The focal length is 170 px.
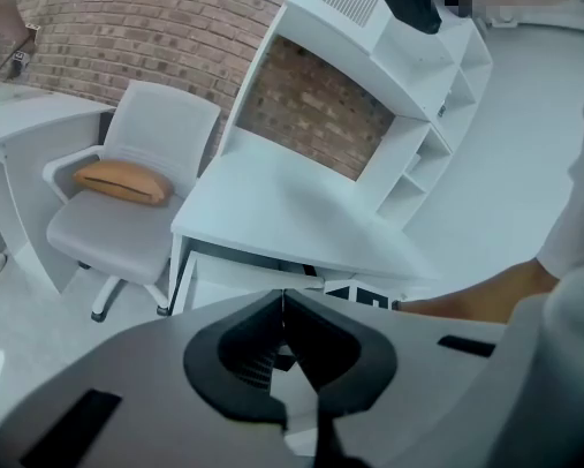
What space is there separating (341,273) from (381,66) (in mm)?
652

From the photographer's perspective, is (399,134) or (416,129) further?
(399,134)

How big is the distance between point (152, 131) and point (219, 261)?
0.65 m

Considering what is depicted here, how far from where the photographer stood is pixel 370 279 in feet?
1.40

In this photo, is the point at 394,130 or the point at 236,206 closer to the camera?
the point at 236,206

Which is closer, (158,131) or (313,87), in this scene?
(158,131)

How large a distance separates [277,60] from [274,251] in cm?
78.2

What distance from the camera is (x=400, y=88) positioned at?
436 mm

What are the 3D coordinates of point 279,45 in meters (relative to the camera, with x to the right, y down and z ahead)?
(-0.041, -0.769, 0.473)

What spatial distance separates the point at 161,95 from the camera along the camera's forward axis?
46.9cm

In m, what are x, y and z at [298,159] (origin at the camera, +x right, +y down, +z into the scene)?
(0.034, -0.342, 0.757)

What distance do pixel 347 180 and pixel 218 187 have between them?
74.0 cm

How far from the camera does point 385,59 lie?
513 millimetres

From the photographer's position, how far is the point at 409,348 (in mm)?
49

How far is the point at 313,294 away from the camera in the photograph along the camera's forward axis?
0.11 metres

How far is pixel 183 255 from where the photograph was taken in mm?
314

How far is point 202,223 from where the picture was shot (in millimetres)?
253

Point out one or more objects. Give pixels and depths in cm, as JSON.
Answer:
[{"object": "white desk", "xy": [283, 213], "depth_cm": 40.0}, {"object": "tan cushion", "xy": [121, 179], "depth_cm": 45.6}]
